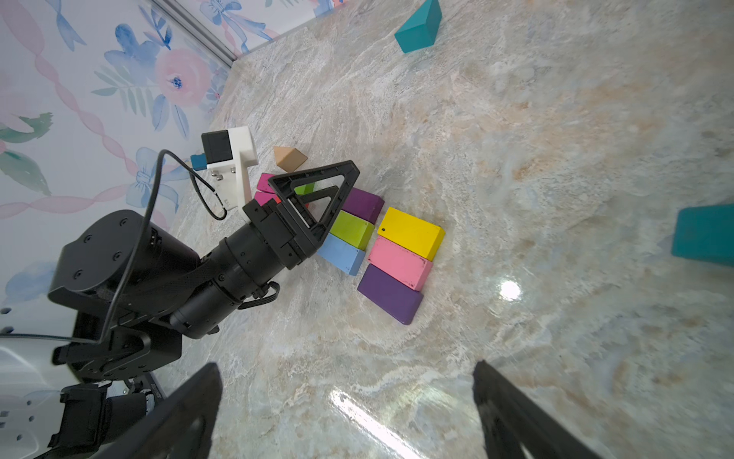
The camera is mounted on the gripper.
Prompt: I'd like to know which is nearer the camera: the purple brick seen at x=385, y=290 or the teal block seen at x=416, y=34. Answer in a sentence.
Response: In this photo, of the purple brick seen at x=385, y=290 and the teal block seen at x=416, y=34, the one closer to the camera is the purple brick.

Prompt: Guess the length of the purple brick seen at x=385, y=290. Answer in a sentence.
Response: The estimated length of the purple brick seen at x=385, y=290 is 62 mm.

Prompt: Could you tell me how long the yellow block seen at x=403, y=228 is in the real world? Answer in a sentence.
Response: The object referred to as the yellow block seen at x=403, y=228 is roughly 63 mm long.

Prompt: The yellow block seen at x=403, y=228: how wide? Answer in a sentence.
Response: The real-world width of the yellow block seen at x=403, y=228 is close to 30 mm.

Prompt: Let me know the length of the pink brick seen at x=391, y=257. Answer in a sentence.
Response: In real life, the pink brick seen at x=391, y=257 is about 62 mm long.

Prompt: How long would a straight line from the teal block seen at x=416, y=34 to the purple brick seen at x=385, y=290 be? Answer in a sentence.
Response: The teal block seen at x=416, y=34 and the purple brick seen at x=385, y=290 sit about 285 mm from each other.

